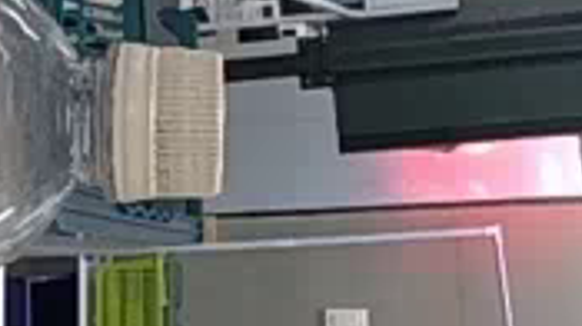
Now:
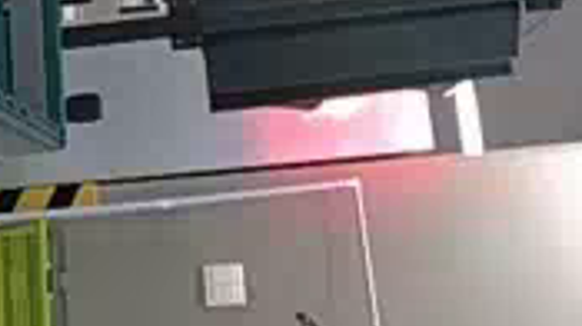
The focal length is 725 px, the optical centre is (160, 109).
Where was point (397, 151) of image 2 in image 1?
[542, 196]
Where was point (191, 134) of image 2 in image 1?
[314, 170]
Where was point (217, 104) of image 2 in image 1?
[347, 146]
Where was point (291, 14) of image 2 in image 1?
[431, 55]
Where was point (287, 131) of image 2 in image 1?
[419, 169]
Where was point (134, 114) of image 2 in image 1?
[256, 147]
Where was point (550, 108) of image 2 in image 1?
out of view
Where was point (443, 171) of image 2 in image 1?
out of view
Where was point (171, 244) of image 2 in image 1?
[291, 284]
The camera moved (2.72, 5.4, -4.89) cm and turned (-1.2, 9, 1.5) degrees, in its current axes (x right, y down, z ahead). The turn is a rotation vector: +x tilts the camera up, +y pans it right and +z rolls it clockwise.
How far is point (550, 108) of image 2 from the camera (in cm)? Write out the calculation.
In image 1: out of view, so can't triangulate
Depth by eye ≈ 313.8 cm
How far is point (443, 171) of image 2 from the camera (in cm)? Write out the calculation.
In image 1: out of view, so can't triangulate
Depth by eye ≈ 224.8 cm
